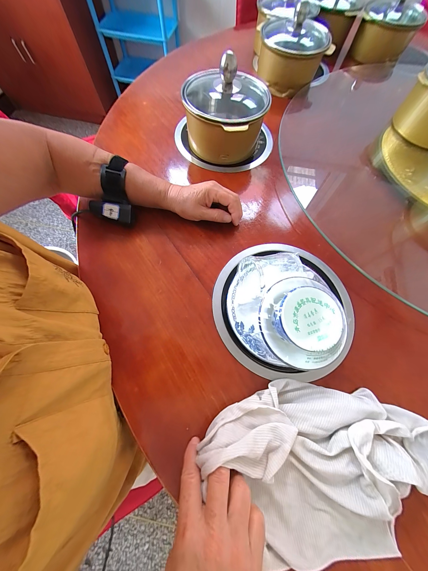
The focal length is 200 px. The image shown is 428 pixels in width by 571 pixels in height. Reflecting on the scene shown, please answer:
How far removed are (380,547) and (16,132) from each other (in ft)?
2.092

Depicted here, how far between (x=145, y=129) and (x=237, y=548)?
63.7cm

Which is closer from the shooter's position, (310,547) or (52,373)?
(52,373)

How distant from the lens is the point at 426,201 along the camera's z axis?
0.394m

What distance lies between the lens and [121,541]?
2.443ft

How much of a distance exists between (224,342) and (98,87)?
6.048 ft

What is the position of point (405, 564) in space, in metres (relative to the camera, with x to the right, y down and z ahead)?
(0.203, 0.295, 0.209)

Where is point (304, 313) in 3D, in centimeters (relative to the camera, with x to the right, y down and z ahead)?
(10.5, 3.3, 23.0)

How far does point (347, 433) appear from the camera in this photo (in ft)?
0.747

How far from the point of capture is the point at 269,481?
204mm

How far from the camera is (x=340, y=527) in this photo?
0.694 feet

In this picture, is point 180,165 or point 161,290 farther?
point 180,165

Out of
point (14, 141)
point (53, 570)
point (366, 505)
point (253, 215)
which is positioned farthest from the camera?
point (253, 215)

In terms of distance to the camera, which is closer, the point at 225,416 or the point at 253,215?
the point at 225,416

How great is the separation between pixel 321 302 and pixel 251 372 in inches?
5.21

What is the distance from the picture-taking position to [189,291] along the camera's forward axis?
1.031 ft

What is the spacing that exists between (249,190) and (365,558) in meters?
0.526

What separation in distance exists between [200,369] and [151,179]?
0.298 meters

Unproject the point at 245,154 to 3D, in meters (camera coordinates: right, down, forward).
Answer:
(0.064, -0.266, 0.401)

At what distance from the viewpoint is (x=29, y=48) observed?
1.126 metres

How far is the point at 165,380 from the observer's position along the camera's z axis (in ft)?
0.867

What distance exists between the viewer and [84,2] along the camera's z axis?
0.975 metres

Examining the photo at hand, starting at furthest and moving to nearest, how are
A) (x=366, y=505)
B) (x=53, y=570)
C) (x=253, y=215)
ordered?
(x=253, y=215) > (x=366, y=505) > (x=53, y=570)
